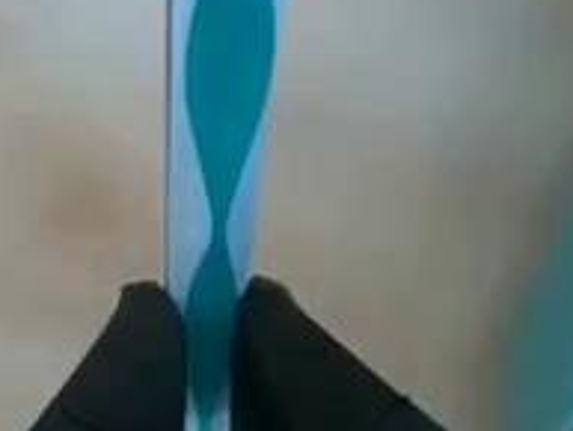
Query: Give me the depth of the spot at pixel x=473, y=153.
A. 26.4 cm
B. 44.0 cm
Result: A.
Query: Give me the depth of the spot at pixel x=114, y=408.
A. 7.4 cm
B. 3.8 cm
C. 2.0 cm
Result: A.
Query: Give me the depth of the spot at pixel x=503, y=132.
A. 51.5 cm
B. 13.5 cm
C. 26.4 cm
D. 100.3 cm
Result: C.
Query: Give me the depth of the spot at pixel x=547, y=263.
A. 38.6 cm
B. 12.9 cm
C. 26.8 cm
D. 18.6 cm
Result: C.
